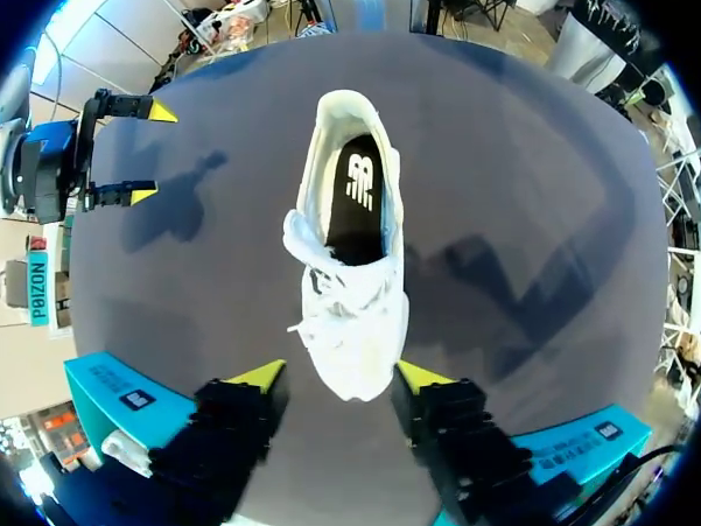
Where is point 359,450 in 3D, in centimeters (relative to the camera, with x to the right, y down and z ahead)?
(1.5, 25.2, 26.3)

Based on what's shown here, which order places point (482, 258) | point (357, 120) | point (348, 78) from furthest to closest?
1. point (348, 78)
2. point (482, 258)
3. point (357, 120)

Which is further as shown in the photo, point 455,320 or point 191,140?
point 191,140

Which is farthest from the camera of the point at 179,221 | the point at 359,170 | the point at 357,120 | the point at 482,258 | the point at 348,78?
the point at 179,221

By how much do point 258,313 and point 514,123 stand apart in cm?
44.1

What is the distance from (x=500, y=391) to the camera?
0.244 metres

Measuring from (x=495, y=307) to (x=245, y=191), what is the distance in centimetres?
34.3

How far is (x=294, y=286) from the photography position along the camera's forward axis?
0.924ft

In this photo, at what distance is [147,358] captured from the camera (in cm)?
31.2

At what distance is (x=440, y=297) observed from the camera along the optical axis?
0.857 ft

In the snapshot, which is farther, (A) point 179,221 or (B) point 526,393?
(A) point 179,221

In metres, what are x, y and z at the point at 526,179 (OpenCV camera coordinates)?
(0.233, -0.112, 0.251)

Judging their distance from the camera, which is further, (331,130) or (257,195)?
(257,195)

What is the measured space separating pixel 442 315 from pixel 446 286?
33mm

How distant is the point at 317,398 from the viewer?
27.3 centimetres

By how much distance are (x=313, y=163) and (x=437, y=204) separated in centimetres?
14.9

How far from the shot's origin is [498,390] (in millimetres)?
245

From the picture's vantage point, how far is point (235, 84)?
1.014ft

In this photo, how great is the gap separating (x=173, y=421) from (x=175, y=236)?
0.920 ft

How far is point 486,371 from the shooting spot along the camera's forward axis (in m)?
0.249

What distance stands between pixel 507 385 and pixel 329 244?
0.939ft

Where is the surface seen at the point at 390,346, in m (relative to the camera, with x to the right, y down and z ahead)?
(0.034, 0.071, 0.200)

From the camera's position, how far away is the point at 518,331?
0.246 meters
